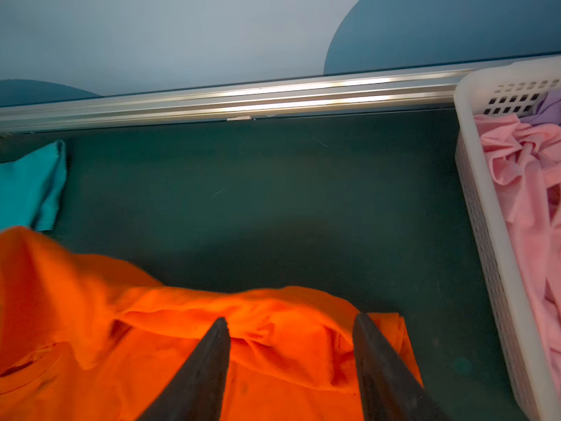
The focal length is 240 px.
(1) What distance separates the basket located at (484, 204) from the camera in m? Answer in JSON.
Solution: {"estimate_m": 0.210}
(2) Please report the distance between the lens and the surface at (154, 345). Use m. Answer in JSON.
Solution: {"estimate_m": 0.298}
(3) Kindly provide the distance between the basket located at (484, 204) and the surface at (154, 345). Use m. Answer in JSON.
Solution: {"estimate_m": 0.383}
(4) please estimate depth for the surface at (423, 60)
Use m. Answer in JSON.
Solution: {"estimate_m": 0.298}
